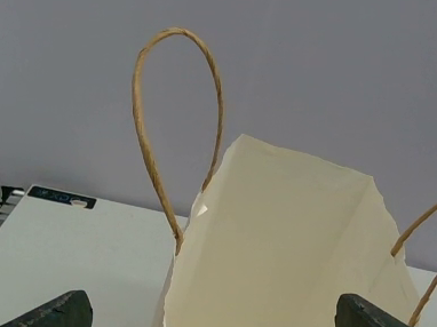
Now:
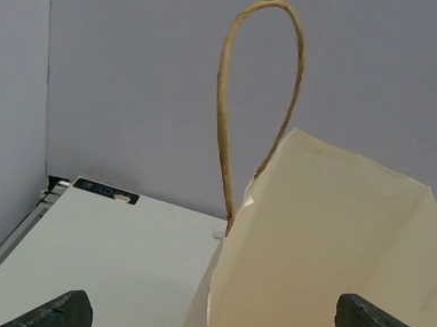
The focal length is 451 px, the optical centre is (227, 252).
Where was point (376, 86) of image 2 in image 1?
[320, 77]
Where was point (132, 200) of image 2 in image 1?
[89, 205]
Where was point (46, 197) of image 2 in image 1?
[1, 208]
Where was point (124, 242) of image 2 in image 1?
[85, 248]
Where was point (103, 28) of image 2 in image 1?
[44, 33]
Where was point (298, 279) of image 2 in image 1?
[256, 273]
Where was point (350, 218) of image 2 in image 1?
[300, 212]
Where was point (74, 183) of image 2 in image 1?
[29, 192]
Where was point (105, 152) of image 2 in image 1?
[58, 158]
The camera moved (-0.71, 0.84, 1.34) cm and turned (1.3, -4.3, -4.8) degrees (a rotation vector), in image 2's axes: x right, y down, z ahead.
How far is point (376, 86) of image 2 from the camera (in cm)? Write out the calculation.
In image 1: (320, 77)
Lens distortion: small
Corrected for the turn = (320, 77) rotated by (-1.3, 4.3, 4.8) degrees = (369, 95)
Parallax in y = 95 - 86 = 9 px, too small to triangulate
Estimated depth ~ 63.5 cm
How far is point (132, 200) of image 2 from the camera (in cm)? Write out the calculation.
In image 1: (89, 205)
Lens distortion: small
Corrected for the turn = (89, 205) rotated by (-1.3, 4.3, 4.8) degrees = (129, 206)
Parallax in y = 206 - 200 = 6 px, too small to triangulate
Estimated depth ~ 76.6 cm
